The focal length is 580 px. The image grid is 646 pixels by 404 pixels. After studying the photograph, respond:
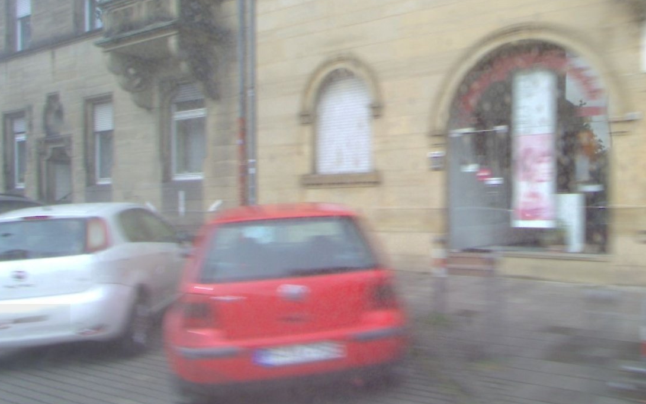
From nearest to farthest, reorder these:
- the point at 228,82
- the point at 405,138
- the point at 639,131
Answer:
1. the point at 639,131
2. the point at 405,138
3. the point at 228,82

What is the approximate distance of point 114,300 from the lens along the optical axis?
5.83m

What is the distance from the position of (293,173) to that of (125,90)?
5.84 m

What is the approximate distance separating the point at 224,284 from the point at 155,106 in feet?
36.7

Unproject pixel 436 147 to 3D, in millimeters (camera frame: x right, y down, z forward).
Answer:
(1890, -868, 9460)

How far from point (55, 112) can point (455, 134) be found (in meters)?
12.5

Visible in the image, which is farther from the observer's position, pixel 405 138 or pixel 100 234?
pixel 405 138

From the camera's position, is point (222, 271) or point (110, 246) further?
point (110, 246)

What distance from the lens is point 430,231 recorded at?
9538mm

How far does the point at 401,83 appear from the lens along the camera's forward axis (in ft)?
32.7

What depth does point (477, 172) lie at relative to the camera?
1064 centimetres

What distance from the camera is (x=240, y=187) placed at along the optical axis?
12.3 m

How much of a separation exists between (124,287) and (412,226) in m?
5.13

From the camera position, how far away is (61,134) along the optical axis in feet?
55.9

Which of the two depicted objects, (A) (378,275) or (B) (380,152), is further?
(B) (380,152)

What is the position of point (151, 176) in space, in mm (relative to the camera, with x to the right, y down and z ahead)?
(-3900, -570, 14428)

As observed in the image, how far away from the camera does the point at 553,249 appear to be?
852 cm

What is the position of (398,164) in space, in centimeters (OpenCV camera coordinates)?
(131, -61, 996)

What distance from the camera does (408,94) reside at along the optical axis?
9.81m

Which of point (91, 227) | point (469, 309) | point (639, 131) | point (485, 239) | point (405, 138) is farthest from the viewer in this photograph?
point (485, 239)

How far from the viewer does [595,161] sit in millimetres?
8147

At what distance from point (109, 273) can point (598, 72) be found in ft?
21.7

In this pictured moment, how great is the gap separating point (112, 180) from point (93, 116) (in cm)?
173
